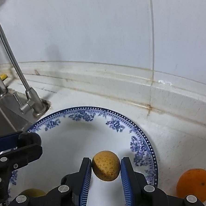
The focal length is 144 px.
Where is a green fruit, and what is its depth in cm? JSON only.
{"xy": [32, 193], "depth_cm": 11.7}
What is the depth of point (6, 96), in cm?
39.1
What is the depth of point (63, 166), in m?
0.176
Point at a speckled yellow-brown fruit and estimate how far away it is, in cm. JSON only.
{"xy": [106, 168], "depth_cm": 11.1}
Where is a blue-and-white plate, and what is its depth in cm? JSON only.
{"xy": [140, 146], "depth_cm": 16.9}
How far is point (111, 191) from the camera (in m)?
0.144
